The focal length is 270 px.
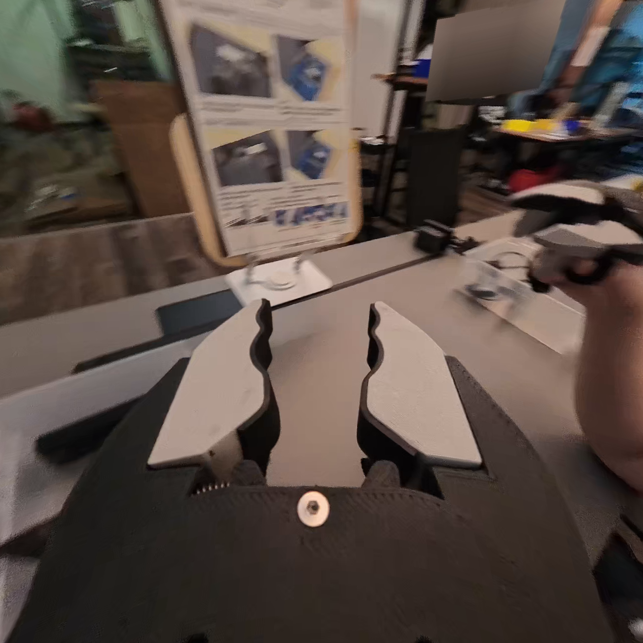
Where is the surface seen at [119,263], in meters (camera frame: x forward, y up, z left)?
(1.911, 0.409, 1.434)

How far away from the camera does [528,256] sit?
723 millimetres

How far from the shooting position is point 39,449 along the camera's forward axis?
0.995ft

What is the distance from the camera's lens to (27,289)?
1636 millimetres

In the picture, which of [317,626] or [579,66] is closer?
[317,626]

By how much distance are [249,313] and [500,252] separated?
842 mm

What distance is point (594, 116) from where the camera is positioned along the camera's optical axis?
233.9 centimetres

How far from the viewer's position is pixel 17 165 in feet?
10.391

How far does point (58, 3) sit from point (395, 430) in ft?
23.023

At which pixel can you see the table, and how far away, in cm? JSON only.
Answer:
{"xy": [415, 288], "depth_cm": 70.9}

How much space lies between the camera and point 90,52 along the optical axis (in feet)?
13.782

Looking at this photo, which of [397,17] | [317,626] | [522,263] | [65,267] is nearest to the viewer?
[317,626]

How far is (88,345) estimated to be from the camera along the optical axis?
18.89 inches

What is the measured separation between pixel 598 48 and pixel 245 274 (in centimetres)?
731.6

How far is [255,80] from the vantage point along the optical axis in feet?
1.350

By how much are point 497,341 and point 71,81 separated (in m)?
6.831

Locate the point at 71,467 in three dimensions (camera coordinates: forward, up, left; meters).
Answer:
(0.339, -0.183, 0.314)

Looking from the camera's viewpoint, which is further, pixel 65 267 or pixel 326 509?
pixel 65 267
